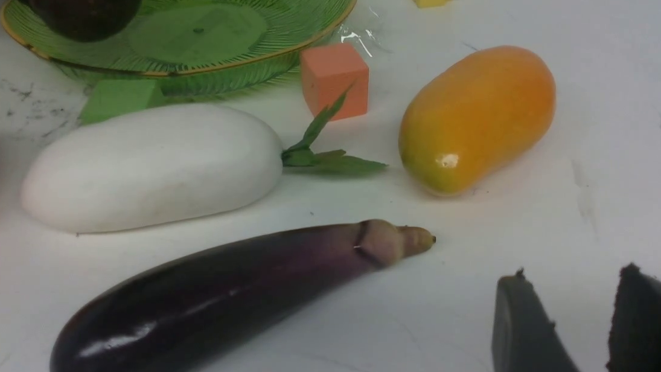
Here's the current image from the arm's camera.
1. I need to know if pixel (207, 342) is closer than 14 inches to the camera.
yes
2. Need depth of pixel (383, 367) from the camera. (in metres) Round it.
0.23 metres
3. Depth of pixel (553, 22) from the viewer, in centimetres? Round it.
44 centimetres
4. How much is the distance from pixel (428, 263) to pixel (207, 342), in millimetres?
113 millimetres
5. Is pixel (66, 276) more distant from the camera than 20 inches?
no
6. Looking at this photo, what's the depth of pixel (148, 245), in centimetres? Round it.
28 centimetres
